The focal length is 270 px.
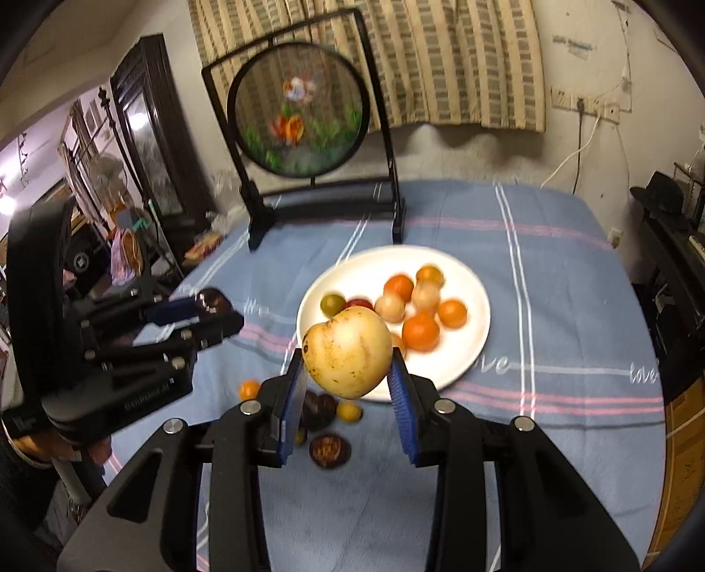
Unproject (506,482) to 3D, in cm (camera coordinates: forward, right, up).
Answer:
(5.2, 4.5, -5.6)

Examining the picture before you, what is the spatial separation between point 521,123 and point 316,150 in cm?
74.9

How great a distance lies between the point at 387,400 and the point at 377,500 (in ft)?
0.359

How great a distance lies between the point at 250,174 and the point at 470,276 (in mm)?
1408

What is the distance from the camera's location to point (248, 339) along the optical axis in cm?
39.8

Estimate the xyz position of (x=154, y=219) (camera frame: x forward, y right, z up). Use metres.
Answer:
(1.594, -1.449, 0.507)

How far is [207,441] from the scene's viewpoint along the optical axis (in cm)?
6.3

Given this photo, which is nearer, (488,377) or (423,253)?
(488,377)

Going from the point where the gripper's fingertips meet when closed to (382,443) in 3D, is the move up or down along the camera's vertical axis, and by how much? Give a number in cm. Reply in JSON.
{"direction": "down", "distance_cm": 12.9}

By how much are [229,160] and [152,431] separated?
147.9 centimetres

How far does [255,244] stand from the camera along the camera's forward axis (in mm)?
608

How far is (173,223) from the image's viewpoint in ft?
5.159

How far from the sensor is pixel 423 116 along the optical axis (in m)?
0.878

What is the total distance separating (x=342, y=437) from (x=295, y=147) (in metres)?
0.510

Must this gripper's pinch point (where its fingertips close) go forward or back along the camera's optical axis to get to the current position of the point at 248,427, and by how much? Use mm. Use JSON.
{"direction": "back", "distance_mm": 60}

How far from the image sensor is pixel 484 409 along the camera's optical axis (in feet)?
0.800

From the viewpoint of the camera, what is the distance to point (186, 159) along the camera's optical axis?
1279 millimetres

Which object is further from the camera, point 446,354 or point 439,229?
point 439,229

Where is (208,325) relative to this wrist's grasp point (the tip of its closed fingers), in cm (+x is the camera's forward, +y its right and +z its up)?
(2.0, -8.8, 1.3)

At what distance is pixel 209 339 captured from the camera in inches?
5.79

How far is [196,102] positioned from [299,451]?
1712 millimetres

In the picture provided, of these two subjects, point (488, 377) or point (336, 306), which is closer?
point (488, 377)

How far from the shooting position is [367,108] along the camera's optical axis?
401 mm

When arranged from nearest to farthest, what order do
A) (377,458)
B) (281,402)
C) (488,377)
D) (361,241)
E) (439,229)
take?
(281,402)
(377,458)
(488,377)
(439,229)
(361,241)

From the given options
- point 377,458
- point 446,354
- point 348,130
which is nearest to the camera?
point 377,458

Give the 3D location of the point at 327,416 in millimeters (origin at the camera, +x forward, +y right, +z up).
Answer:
(268, -23, -139)

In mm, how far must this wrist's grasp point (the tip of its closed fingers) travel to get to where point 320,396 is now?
182
